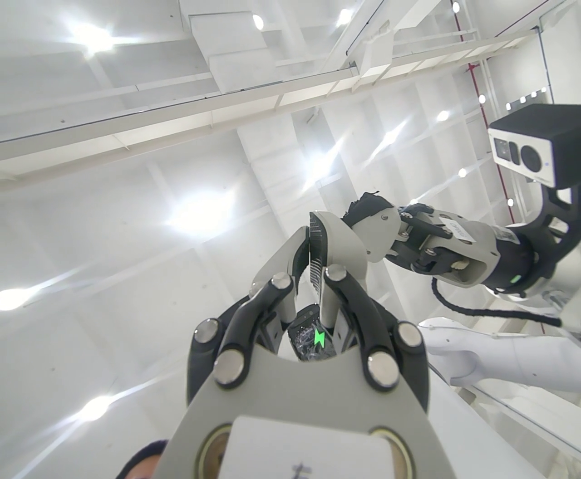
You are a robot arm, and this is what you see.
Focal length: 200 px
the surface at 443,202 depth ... 12 feet
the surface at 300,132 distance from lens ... 9 feet
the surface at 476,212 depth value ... 14 feet
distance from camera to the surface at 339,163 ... 9 feet
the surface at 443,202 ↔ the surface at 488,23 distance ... 12 feet
